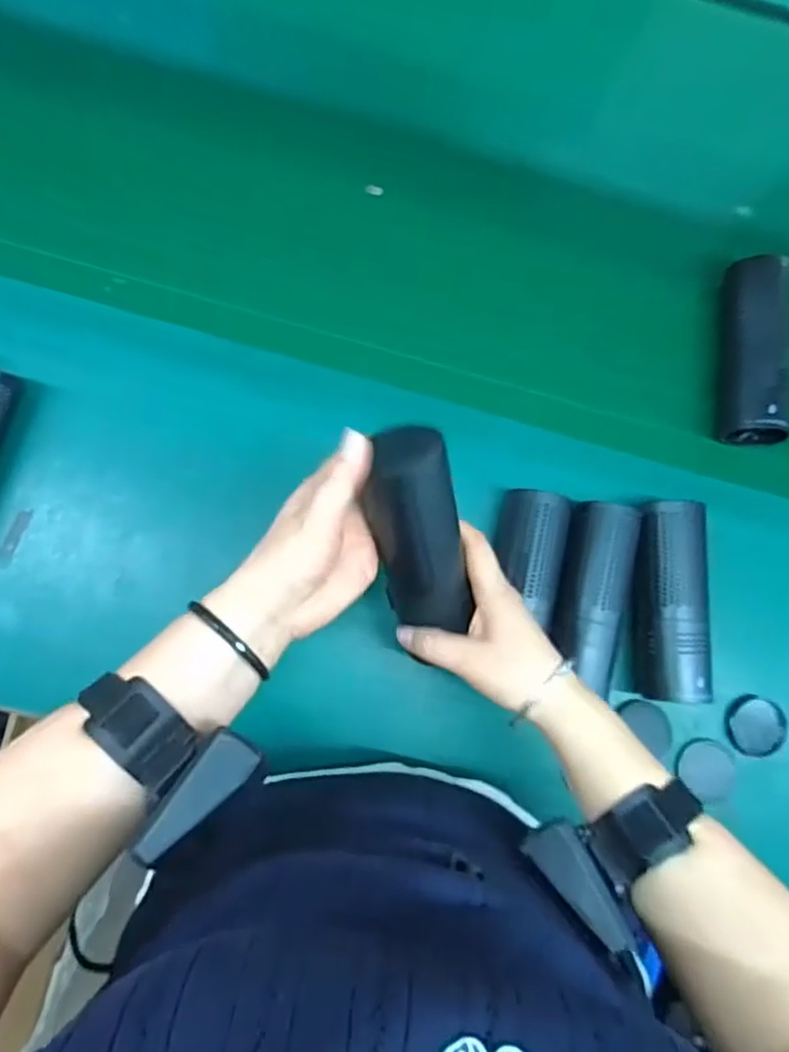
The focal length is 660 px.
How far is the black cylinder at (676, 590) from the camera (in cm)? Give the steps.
Opposite edges: (666, 500), (672, 703)
True size ~ 16.9 cm
Apparent size = sqrt((672 - 666)**2 + (703 - 500)**2) = 203 px
Depth = focal length * true size / apparent size = 660 * 16.9 / 203 = 54.9 cm
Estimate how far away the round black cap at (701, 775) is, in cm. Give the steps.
Opposite edges: (705, 738), (705, 805)
True size ~ 5.7 cm
Apparent size = 805 - 738 = 67 px
Depth = focal length * true size / apparent size = 660 * 5.7 / 67 = 56.1 cm
